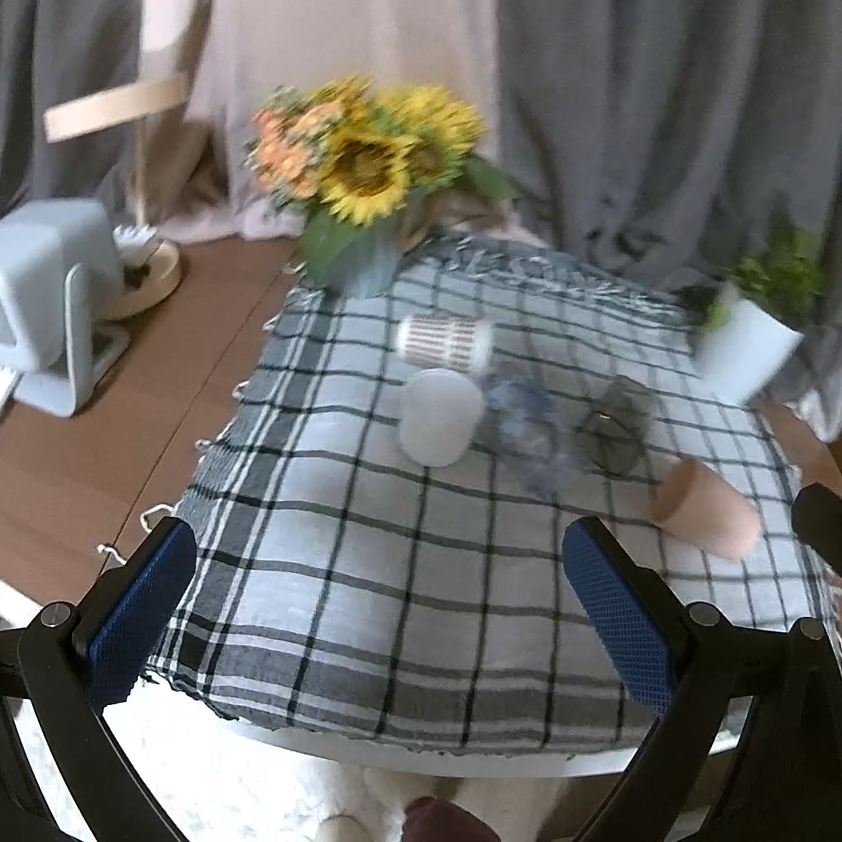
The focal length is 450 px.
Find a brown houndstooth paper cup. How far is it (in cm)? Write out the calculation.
Location: (430, 340)
Edge pixels: (397, 333), (491, 350)
Span in pixels = √((491 - 397)² + (350 - 333)²) = 96 px
True span ≈ 9.7 cm
Depth = focal length × true span / span in pixels = 450 × 9.7 / 96 = 45.5 cm
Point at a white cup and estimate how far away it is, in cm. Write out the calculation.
Location: (442, 406)
Edge pixels: (419, 464), (454, 372)
Span in pixels = √((454 - 419)² + (464 - 372)²) = 98 px
True span ≈ 8.5 cm
Depth = focal length × true span / span in pixels = 450 × 8.5 / 98 = 39.0 cm
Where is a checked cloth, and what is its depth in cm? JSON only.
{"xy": [366, 593], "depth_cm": 30.3}
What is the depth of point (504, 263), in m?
0.631
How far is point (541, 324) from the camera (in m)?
0.572
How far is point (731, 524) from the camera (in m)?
0.300
